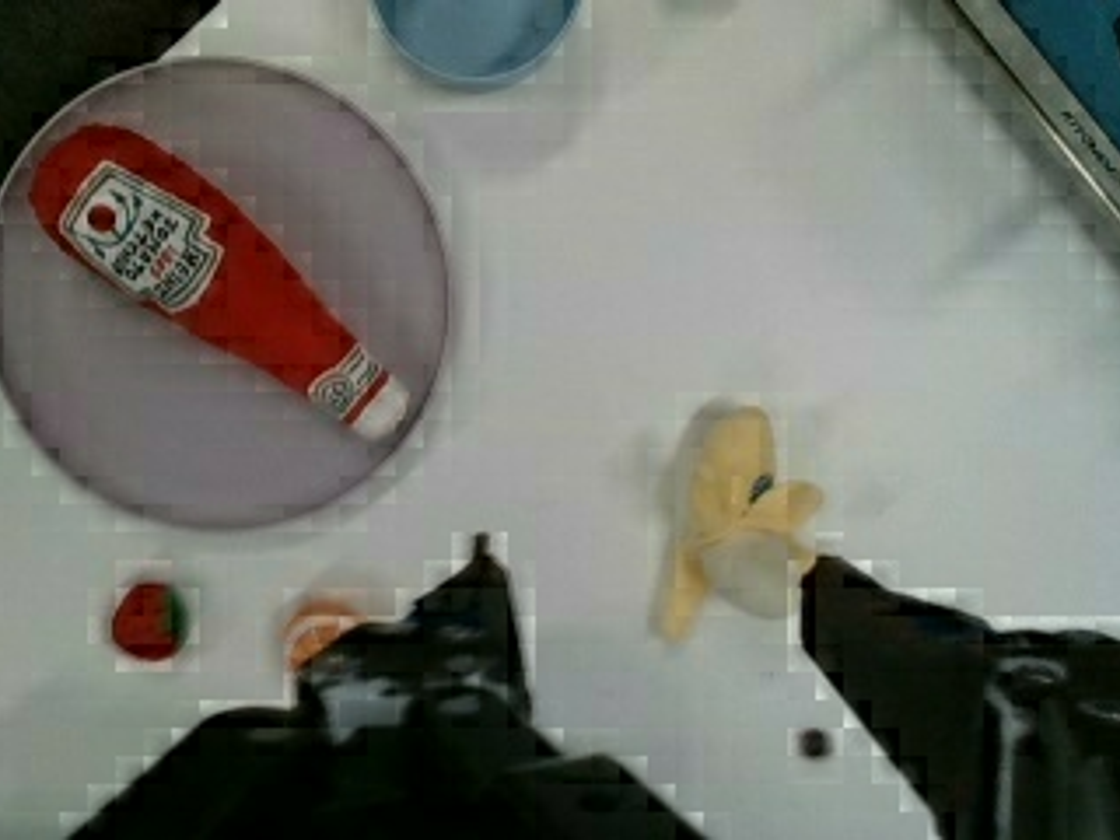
In reality, the small red strawberry at pixel (x=148, y=621) is 40 millimetres wide.
In camera coordinates, the desk at pixel (x=782, y=264) has a depth of 604 millimetres.
In the real scene, the soft red ketchup bottle at pixel (x=222, y=271) and the banana at pixel (x=729, y=516) are separated by 301 millimetres, point to point.
